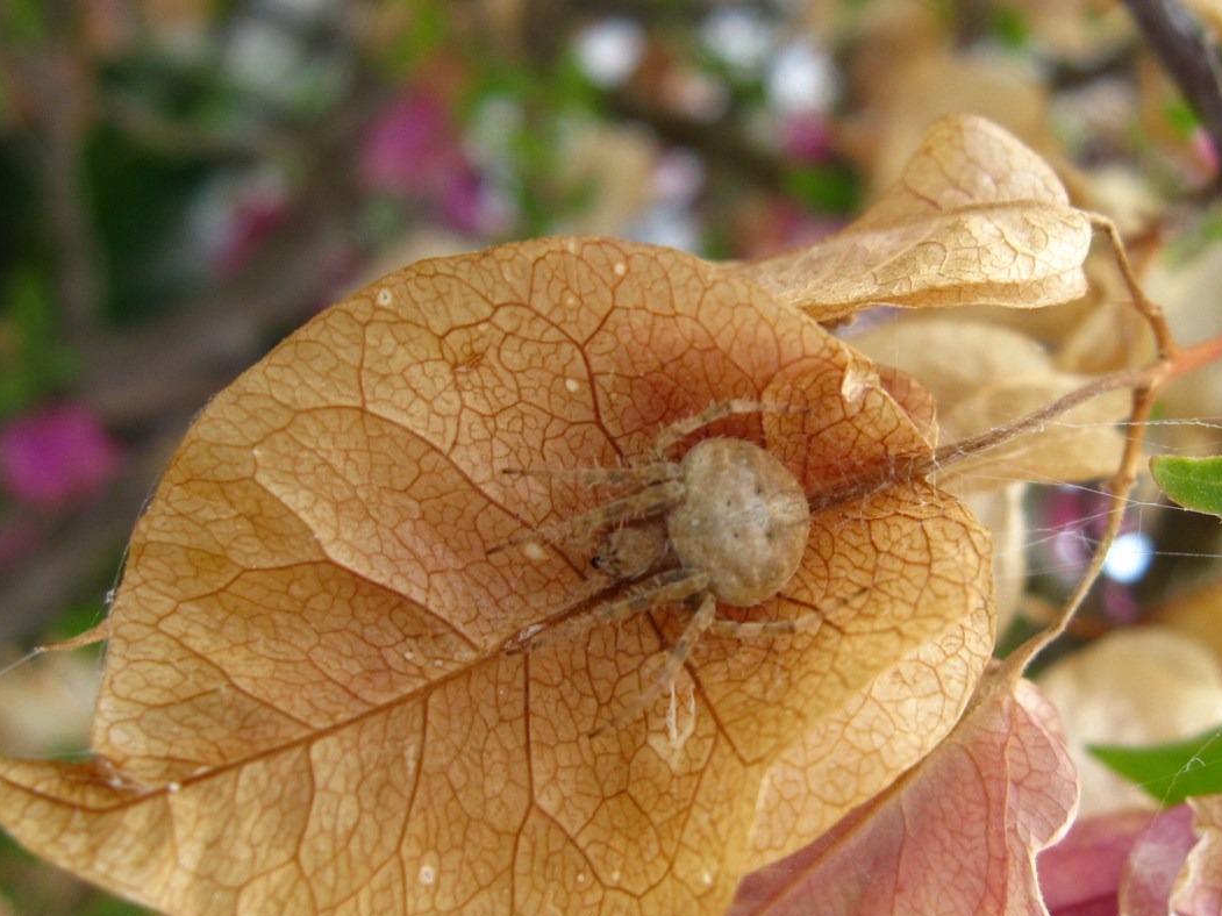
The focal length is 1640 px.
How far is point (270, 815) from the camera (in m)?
0.056
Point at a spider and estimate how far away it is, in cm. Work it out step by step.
Position in the image: (693, 536)
Endpoints: (604, 727), (801, 409)
Apparent size = sqrt((801 - 604)**2 + (727 - 409)**2) = 374 px
True size ~ 1.4 cm
Distance from the camera = focal length * true size / apparent size = 1640 * 1.4 / 374 = 6.1 cm
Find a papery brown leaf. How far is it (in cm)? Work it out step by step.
Position in the image: (406, 620)
Endpoints: (94, 880), (876, 374)
Apparent size = sqrt((876 - 94)**2 + (880 - 374)**2) = 931 px
True size ~ 3.3 cm
Distance from the camera = focal length * true size / apparent size = 1640 * 3.3 / 931 = 5.8 cm
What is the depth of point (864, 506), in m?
0.060
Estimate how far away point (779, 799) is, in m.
0.056
